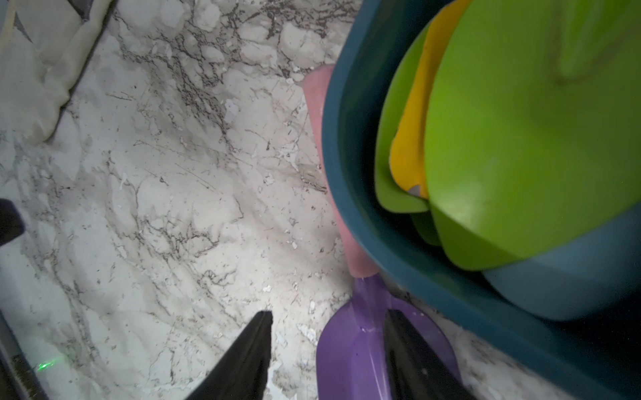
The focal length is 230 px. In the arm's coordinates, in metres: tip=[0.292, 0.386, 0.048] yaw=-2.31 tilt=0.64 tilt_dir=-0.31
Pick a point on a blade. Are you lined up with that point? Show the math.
Blade: pixel (350, 346)
Where the gripper would land if it went straight down: (340, 301)
Error right in the image ≈ 0.005 m
Error up in the image ≈ -0.022 m
Image right, in the arm's axes = (cos(yaw), sin(yaw)) = (cos(-2.31), sin(-2.31)) = (-0.674, -0.739)
Image up, in the arm's axes = (-sin(yaw), cos(yaw)) = (0.739, -0.674)
Move = error right × image right + error up × image up = 0.005 × (-0.674, -0.739) + (-0.022) × (0.739, -0.674) = (-0.020, 0.011) m
Target = tip + move = (0.292, 0.386) + (-0.020, 0.011) = (0.272, 0.397) m
Distance to move = √((-0.020)² + 0.011²) = 0.023 m
Lined up (within 0.02 m)? 0.023 ≥ 0.02, so no
